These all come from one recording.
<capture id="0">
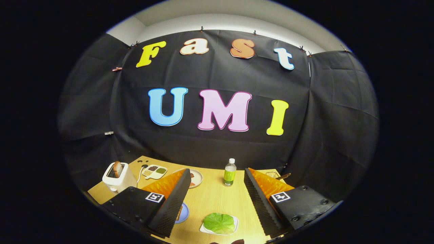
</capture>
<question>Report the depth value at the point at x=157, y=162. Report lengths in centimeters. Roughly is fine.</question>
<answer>77 cm</answer>
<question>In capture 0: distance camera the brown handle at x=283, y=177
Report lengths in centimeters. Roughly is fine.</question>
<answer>52 cm</answer>
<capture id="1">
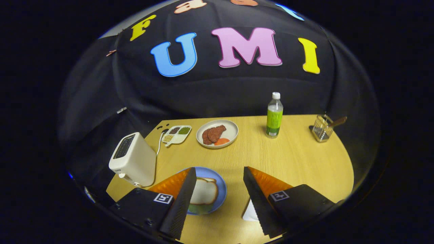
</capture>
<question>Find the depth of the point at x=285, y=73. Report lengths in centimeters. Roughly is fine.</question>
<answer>48 cm</answer>
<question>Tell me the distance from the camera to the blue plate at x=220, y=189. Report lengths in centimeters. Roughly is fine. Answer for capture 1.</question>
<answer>28 cm</answer>
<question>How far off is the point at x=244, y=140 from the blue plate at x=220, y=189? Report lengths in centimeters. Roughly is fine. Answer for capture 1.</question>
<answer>27 cm</answer>
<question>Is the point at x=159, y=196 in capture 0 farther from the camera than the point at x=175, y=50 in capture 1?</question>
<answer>no</answer>
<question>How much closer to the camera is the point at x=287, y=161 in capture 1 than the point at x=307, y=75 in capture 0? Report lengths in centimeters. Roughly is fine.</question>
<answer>39 cm</answer>
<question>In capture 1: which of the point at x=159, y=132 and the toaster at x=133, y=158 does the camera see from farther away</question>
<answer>the point at x=159, y=132</answer>
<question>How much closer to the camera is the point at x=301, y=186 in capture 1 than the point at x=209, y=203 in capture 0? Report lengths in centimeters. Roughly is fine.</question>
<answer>35 cm</answer>
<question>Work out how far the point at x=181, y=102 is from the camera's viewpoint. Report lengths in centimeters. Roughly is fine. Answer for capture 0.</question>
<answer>75 cm</answer>
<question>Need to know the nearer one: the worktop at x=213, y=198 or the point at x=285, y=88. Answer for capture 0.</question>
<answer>the worktop at x=213, y=198</answer>
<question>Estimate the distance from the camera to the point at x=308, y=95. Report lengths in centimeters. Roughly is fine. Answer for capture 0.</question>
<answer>75 cm</answer>
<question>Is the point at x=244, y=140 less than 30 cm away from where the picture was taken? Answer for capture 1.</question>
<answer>no</answer>
